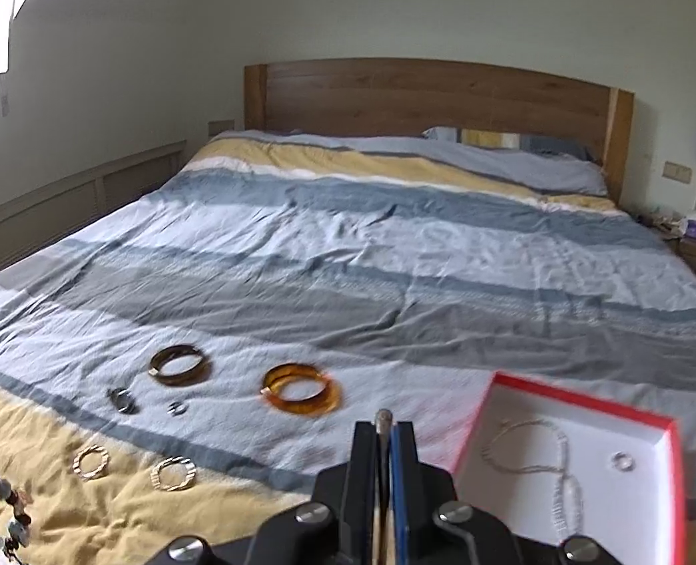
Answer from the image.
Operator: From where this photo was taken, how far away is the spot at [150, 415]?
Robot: Roughly 38.4 centimetres
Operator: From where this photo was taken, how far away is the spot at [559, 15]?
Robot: Roughly 138.3 centimetres
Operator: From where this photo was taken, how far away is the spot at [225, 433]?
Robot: Roughly 36.5 centimetres
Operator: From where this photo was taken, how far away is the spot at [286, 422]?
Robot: Roughly 38.5 centimetres
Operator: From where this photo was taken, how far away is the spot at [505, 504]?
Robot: Roughly 28.6 centimetres
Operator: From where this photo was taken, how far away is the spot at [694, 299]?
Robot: Roughly 61.2 centimetres
